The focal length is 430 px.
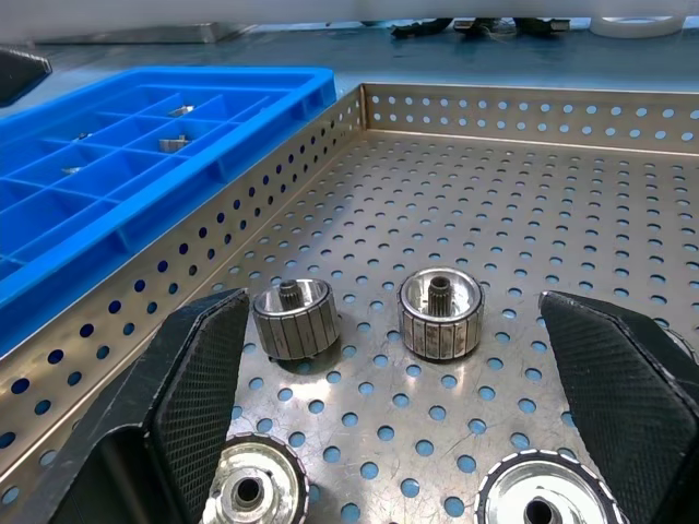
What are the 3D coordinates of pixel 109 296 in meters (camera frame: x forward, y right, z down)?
(0.188, -0.102, 0.014)

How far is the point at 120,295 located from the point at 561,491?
7.23 inches

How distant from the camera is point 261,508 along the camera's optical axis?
121 mm

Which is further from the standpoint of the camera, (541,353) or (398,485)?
(541,353)

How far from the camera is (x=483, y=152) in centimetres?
32.5

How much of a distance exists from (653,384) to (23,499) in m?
0.199

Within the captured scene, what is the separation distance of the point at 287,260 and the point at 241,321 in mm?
158

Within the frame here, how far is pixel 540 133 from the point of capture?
322 mm

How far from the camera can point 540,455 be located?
0.124 metres

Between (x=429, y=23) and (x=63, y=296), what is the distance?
0.635m

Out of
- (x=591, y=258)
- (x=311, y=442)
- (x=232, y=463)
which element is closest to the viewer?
(x=232, y=463)

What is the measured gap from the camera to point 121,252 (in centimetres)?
19.8

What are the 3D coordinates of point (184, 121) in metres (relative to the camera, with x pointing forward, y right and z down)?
(0.346, -0.127, -0.115)

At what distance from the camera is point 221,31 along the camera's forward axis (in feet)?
2.569

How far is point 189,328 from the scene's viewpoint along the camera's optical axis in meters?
0.074

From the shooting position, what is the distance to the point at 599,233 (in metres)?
0.233

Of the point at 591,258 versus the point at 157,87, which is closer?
the point at 591,258

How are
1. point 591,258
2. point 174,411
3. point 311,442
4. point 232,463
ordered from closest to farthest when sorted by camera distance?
point 174,411
point 232,463
point 311,442
point 591,258

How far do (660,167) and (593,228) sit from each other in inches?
3.62

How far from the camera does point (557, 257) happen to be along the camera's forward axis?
8.79 inches

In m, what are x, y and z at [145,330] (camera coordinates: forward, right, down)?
(0.211, -0.096, 0.033)

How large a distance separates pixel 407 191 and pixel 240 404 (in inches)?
7.10

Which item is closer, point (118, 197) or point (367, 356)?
point (367, 356)
